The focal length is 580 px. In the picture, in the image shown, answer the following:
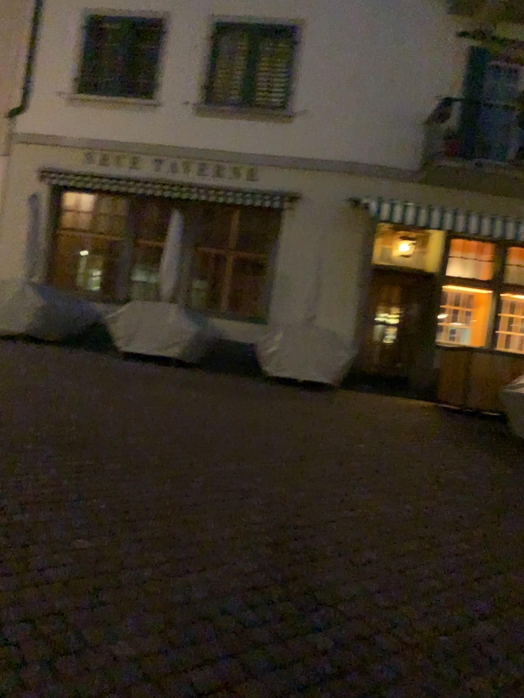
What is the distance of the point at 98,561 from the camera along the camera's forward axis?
254cm

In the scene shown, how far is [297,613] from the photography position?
7.80 feet

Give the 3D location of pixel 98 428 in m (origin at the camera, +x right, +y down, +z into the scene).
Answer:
(-1.28, 0.68, 4.56)

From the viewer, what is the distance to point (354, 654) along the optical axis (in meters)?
2.16

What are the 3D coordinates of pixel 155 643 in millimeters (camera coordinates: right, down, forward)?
(-371, 1065, 2047)

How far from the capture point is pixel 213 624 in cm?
221

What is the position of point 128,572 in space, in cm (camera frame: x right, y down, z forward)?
(-57, 99, 249)

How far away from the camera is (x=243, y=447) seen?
477 centimetres

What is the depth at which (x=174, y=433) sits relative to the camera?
4832 mm

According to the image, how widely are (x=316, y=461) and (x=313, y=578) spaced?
6.52 feet

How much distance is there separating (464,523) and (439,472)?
114cm

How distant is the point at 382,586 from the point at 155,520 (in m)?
1.19

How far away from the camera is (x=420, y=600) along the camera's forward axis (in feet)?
8.65

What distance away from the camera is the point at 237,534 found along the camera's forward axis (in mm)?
3051

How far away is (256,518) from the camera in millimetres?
3309

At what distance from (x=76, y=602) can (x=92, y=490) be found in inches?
45.5
